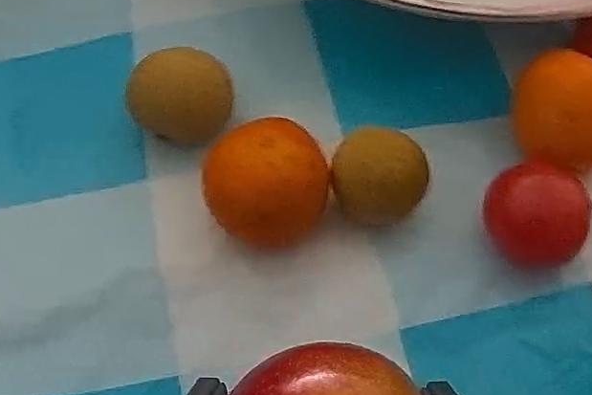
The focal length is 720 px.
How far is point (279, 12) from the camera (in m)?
0.225
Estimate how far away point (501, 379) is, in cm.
17.5
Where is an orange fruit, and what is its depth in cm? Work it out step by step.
Pixel: (263, 172)
Edges: (234, 128), (300, 238)
Size in pixels = √((300 − 234)² + (238 − 128)²) = 128 px
True size ≈ 3.2 cm
Distance from the camera = focal length × true size ÷ size in pixels = 720 × 3.2 ÷ 128 = 18.0 cm
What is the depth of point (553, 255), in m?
0.178
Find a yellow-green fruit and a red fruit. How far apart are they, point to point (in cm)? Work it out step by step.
Yellow-green fruit: pixel (178, 95), depth ≈ 18.7 cm
Red fruit: pixel (534, 203), depth ≈ 17.5 cm
Offset across the image ≈ 9.7 cm
Depth offset = 18.7 − 17.5 = 1.2 cm
Total distance = √(offset across the image² + depth offset²) = √(9.7² + 1.2²) = 9.8 cm
